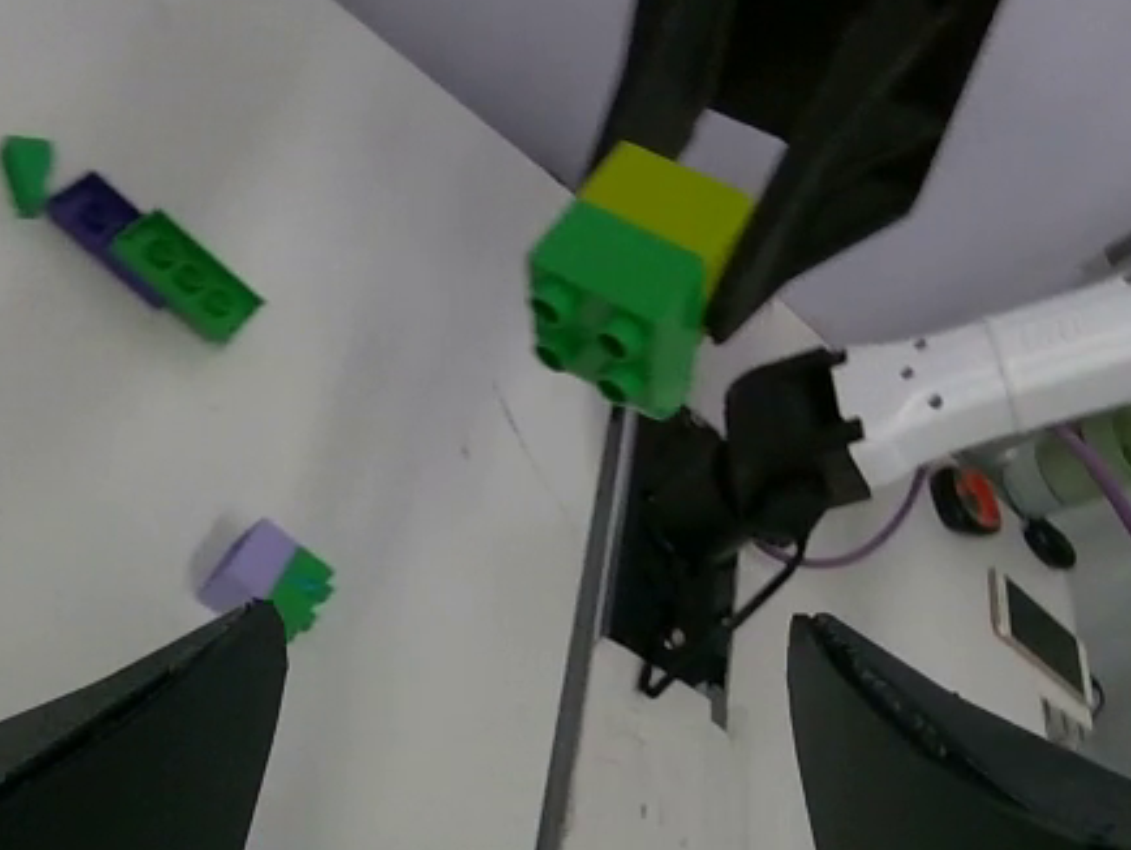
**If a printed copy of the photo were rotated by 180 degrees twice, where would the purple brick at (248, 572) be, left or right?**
Left.

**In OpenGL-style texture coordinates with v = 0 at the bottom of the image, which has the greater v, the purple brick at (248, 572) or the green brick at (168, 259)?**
The green brick.

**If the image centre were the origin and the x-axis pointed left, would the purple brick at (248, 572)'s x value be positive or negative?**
Positive.

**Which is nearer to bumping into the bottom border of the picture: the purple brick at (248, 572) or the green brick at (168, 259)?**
The purple brick.

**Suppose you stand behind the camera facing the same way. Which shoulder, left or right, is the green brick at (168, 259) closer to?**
Left.

